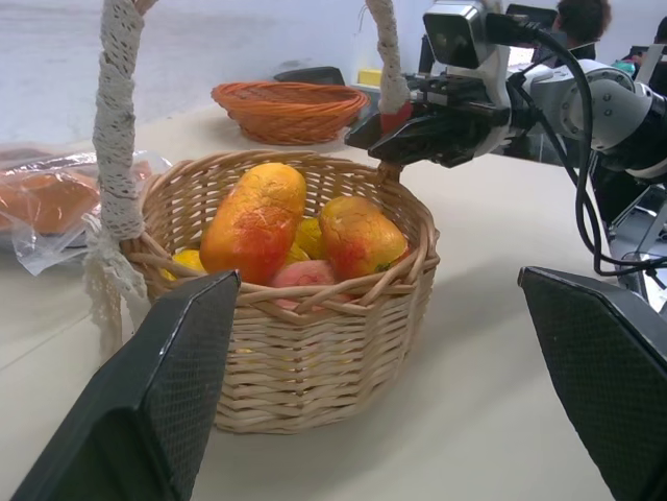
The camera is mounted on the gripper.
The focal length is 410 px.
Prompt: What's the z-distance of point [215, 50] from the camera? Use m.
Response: 0.838 m

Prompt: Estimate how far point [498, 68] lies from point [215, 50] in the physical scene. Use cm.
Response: 73.5 cm

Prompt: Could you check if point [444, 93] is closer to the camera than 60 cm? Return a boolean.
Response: true

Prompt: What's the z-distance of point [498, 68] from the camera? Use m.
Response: 0.264 m

